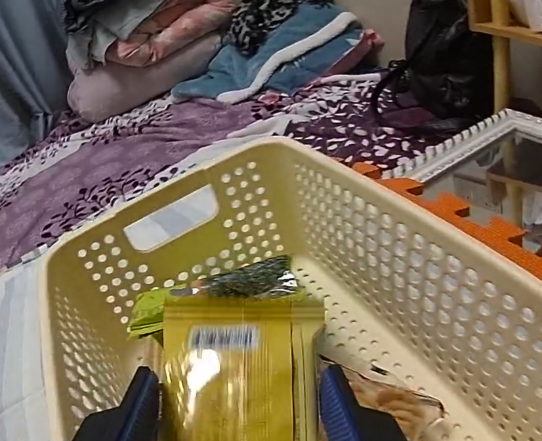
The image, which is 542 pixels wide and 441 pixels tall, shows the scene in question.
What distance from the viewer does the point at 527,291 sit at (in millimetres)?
138

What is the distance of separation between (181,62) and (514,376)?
4.381 feet

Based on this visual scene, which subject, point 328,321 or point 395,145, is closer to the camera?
point 328,321

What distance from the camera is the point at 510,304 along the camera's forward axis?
15.0cm

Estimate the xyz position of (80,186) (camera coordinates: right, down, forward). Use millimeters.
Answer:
(-440, -88, 901)

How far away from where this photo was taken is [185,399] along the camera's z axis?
10.9 cm

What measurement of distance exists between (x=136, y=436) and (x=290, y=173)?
238 millimetres

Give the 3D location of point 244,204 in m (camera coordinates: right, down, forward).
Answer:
(-0.019, -0.012, 0.312)

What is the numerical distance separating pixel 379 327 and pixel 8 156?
1.49 meters

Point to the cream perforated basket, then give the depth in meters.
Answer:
[512, 324], 0.149 meters

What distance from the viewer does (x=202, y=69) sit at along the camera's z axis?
1.32 m

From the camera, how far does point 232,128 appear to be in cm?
92.2

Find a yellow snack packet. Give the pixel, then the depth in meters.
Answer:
(241, 399), 0.109 meters

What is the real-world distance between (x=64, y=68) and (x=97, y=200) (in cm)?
96.6

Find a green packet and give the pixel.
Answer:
[214, 290]

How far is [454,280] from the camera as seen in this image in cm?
18.0

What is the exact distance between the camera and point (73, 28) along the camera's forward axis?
109.5 cm

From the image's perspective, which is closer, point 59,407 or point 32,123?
point 59,407

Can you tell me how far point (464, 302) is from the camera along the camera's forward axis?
0.569 feet

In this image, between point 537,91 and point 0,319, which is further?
point 537,91
